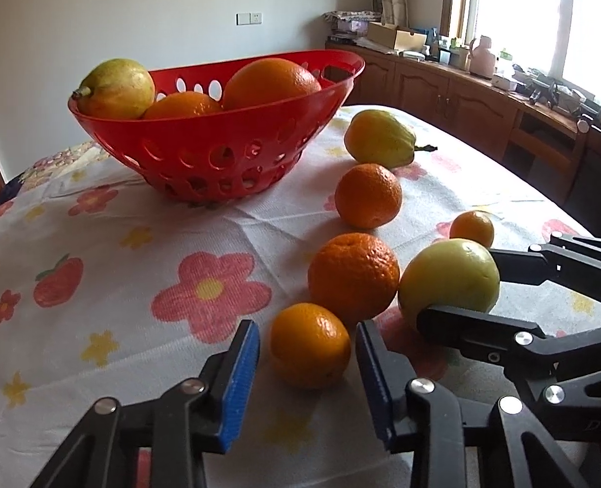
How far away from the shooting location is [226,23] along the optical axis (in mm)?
1540

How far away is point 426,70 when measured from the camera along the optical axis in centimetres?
126.1

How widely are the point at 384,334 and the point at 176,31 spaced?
205.7cm

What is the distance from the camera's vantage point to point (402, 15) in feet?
5.011

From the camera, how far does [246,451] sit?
103mm

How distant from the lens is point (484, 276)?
0.119 meters

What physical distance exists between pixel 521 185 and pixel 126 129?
383 mm

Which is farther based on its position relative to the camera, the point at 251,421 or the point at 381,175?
the point at 381,175

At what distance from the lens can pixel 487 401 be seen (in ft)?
0.375

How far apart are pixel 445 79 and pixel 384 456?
1544 mm

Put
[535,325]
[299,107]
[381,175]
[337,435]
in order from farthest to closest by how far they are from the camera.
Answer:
[381,175]
[299,107]
[337,435]
[535,325]

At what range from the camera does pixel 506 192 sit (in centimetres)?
26.5

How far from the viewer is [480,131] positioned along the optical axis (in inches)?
44.25

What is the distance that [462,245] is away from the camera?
0.424ft

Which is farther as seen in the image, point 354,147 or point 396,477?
point 354,147

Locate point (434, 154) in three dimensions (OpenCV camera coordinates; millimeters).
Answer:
(156, -106, 318)

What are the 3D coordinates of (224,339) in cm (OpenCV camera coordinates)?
(-3.9, 4.8, 14.5)

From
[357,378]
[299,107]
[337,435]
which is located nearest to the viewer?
[337,435]

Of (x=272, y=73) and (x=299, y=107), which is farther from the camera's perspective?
(x=272, y=73)

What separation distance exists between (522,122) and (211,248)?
1311mm

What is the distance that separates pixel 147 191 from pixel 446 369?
0.268 metres

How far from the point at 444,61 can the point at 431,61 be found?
97mm

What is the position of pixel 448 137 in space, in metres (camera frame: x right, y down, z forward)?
(0.204, -0.149, 0.366)
